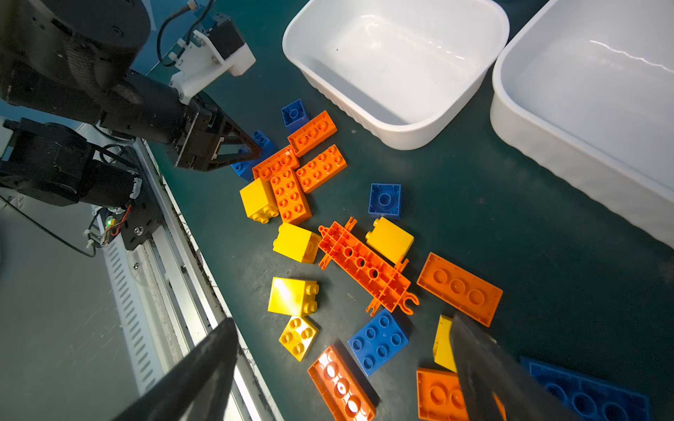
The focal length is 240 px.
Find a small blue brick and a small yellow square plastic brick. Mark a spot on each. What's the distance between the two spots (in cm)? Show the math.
Small blue brick: pixel (380, 339), depth ≈ 21.4 cm
Small yellow square plastic brick: pixel (293, 293), depth ≈ 24.0 cm
Difference in the image plane ≈ 8.9 cm
Depth difference = 24.0 − 21.4 = 2.6 cm
Total distance = √(difference in the image plane² + depth difference²) = √(8.9² + 2.6²) = 9.3 cm
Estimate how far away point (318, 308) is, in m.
0.259
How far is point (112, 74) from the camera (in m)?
0.179
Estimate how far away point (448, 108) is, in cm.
21.4
